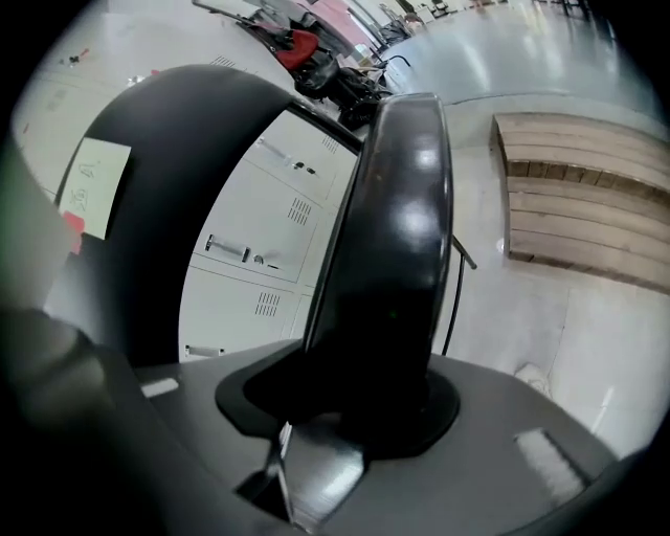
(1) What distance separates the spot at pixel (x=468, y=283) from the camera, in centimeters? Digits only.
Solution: 54.5
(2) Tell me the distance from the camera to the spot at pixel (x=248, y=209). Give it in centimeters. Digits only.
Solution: 35.5
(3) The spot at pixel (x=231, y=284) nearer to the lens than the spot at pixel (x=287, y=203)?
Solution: yes
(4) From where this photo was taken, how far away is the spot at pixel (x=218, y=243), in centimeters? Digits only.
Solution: 31.8
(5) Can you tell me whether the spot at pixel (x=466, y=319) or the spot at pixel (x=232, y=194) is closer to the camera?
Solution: spot at pixel (x=232, y=194)
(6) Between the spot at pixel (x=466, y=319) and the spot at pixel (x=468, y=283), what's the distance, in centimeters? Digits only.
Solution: 14.9
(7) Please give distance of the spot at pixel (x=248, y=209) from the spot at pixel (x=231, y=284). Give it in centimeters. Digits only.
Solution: 19.1
